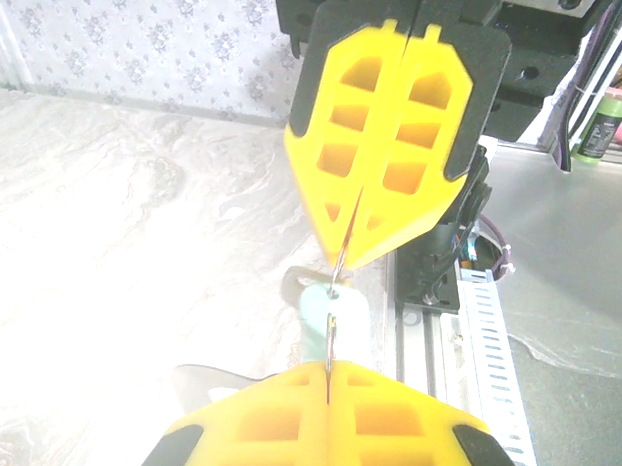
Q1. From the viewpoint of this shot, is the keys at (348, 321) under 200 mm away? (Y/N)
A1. Y.

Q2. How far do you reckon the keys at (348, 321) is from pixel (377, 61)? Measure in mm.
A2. 71 mm.

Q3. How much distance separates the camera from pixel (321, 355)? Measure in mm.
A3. 110 mm.

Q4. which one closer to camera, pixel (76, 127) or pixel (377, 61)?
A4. Pixel (377, 61).

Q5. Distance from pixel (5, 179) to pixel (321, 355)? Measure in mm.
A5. 605 mm.

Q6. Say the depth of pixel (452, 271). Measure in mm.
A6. 465 mm.

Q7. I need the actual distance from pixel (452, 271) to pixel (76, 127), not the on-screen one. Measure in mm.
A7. 612 mm.

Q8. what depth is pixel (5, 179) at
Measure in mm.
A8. 540 mm.

